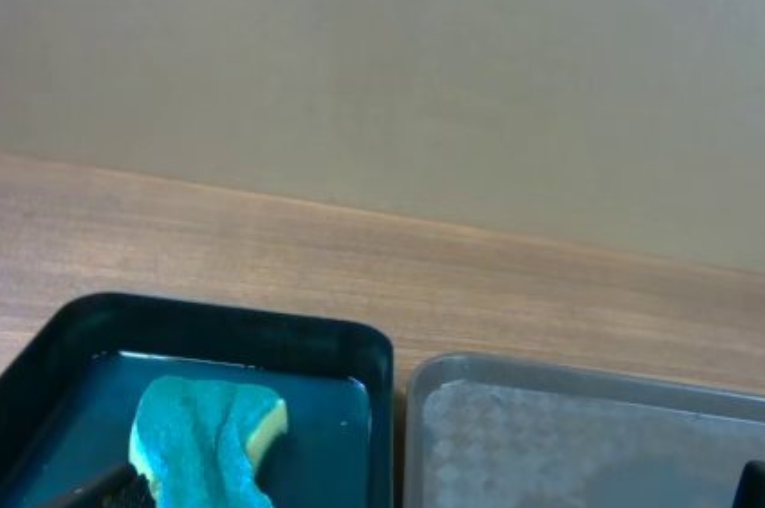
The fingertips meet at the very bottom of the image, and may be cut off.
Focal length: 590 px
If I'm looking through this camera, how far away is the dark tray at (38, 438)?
It's roughly 28.6 centimetres from the lens.
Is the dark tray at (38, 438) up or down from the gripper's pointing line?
Go down.
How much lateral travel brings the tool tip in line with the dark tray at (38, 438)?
Estimate: 19.9 centimetres left.
